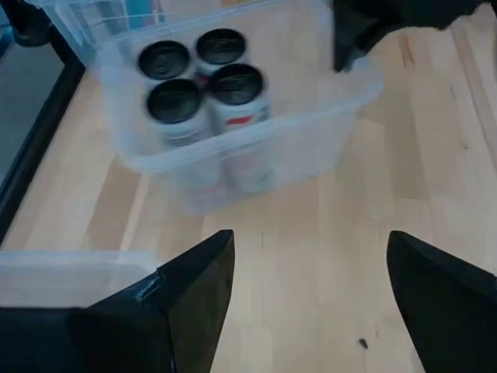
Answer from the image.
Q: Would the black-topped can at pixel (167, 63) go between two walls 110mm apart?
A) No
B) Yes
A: B
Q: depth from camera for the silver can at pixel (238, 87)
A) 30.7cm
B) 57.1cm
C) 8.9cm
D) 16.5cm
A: A
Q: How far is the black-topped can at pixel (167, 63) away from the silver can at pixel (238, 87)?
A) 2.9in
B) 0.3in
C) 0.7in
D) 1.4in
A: A
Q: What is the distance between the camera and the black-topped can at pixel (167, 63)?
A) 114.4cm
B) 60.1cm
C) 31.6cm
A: C
